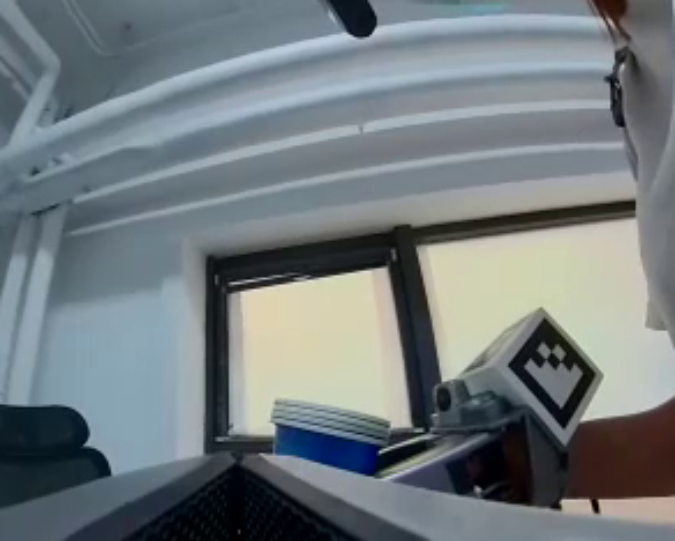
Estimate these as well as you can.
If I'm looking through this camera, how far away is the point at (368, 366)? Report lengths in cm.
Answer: about 149.3 cm
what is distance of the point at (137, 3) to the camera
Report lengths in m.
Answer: about 1.623 m
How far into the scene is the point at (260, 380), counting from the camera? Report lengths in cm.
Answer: about 149.0 cm
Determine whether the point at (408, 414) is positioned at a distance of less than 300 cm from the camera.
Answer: yes
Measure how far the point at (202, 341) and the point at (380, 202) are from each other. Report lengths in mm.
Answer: about 954 mm
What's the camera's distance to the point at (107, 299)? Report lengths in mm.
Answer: about 1312 mm
